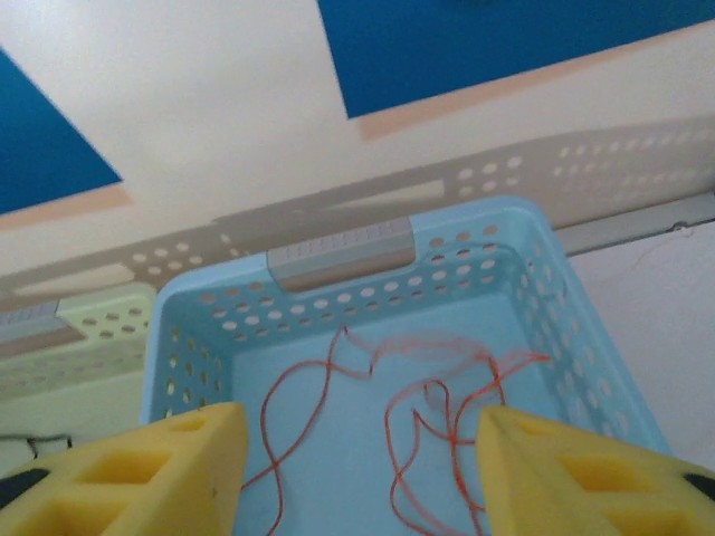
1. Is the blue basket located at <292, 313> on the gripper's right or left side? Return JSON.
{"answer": "left"}
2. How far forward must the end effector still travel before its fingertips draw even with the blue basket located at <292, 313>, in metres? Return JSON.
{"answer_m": 0.16}
